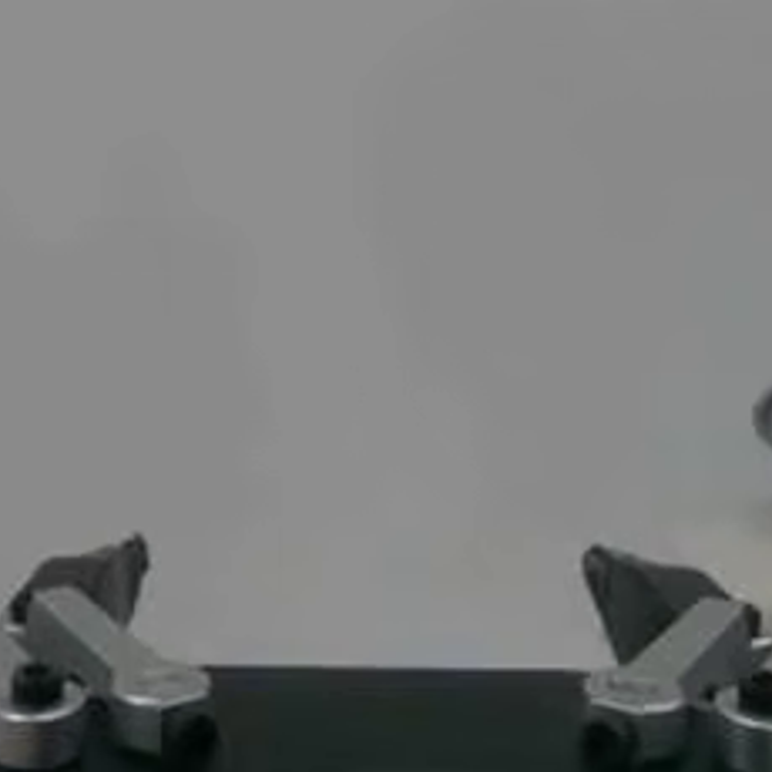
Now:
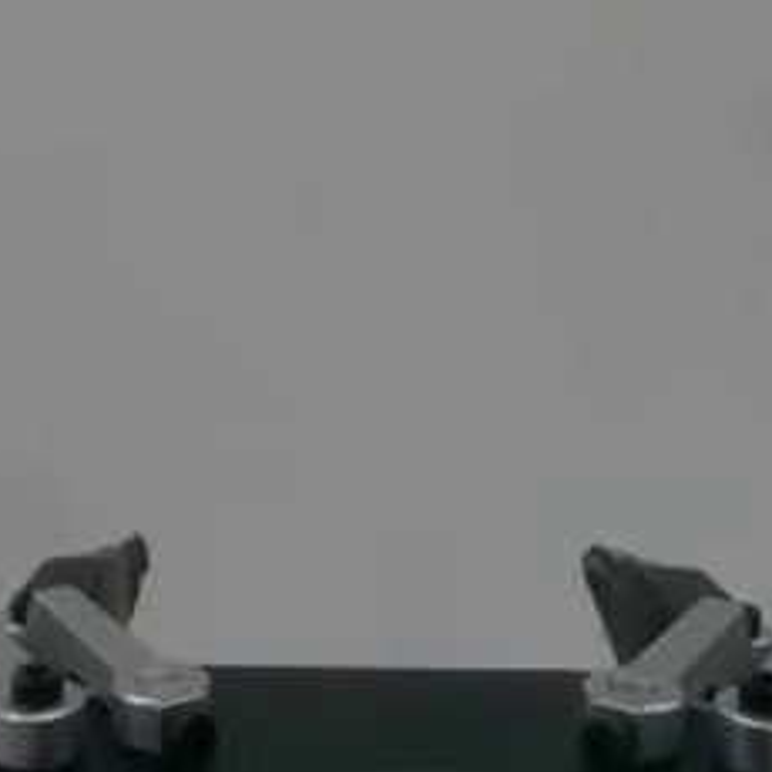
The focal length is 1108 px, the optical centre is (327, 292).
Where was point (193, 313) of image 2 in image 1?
[27, 281]
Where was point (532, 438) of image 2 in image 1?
[360, 414]
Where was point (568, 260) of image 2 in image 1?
[401, 241]
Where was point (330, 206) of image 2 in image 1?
[169, 178]
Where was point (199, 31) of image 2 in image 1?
out of view
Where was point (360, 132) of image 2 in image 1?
[202, 106]
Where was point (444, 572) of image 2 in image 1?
[271, 544]
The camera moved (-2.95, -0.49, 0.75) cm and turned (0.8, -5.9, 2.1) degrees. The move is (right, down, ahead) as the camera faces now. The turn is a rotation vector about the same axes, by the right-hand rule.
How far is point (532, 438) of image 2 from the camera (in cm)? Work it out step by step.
Match in image 1: (360, 414)
Lens distortion: small
Without the rotation = (360, 414) rotated by (-0.8, 5.9, -2.1) degrees = (480, 427)
Shift in x = 480 - 532 = -52 px
Pixels from centre = 480 - 327 = 153 px
Depth = (focal length * move right - pixels from centre * move ahead) / shift = (1108 * (-2.95) - 153 * 0.75) / (-52) = (-3268.6 - 114.75) / (-52) = -3383.35 / (-52) = 65.1 cm
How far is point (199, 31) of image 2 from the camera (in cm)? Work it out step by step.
Match in image 1: out of view, so can't triangulate
Estimated depth: about 64.9 cm
